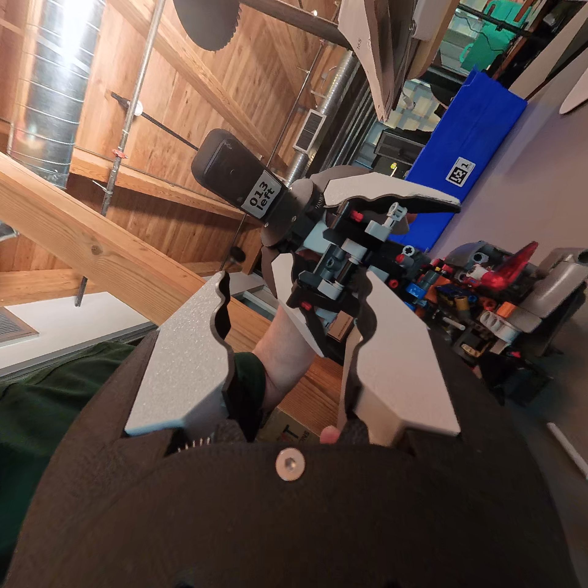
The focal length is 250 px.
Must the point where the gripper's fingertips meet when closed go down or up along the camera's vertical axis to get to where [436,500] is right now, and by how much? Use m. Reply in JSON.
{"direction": "down", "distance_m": 0.052}

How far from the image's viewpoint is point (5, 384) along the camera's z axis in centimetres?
28.0

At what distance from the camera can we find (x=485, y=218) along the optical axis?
29.7 cm

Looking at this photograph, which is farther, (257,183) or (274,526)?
(257,183)

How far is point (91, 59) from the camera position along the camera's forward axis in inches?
53.11

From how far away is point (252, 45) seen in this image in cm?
324.3

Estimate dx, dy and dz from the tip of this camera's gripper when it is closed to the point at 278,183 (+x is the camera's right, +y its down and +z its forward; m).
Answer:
(-0.016, -0.091, 0.085)

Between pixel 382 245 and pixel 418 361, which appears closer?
pixel 418 361

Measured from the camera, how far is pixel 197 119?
311.2 centimetres

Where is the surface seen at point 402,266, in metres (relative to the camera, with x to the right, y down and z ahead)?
(0.075, -0.019, 0.169)

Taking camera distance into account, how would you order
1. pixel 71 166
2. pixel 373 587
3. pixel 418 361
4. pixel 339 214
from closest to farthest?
pixel 373 587, pixel 418 361, pixel 339 214, pixel 71 166

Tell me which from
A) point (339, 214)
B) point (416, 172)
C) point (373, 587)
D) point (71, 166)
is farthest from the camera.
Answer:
point (71, 166)

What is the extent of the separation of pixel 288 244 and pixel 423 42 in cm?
28.0

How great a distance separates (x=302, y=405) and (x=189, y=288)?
527mm

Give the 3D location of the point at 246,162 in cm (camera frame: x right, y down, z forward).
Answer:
(-3.9, -10.8, 20.3)

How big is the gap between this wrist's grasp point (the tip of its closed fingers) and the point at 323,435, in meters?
0.189

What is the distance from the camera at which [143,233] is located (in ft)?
10.981

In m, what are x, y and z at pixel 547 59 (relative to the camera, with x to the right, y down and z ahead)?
(0.439, -0.406, 0.427)

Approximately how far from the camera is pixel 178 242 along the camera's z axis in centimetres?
406.0

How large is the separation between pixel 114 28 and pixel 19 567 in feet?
10.681

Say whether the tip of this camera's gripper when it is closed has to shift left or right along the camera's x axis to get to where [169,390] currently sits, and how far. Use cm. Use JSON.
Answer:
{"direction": "left", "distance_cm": 3.5}

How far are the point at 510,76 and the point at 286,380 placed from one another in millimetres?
2732

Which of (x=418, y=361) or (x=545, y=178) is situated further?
(x=545, y=178)

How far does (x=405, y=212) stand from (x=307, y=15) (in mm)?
1205

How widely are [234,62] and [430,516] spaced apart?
4.381 meters

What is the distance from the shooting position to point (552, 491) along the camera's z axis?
0.308ft

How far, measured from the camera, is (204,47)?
1.098 meters
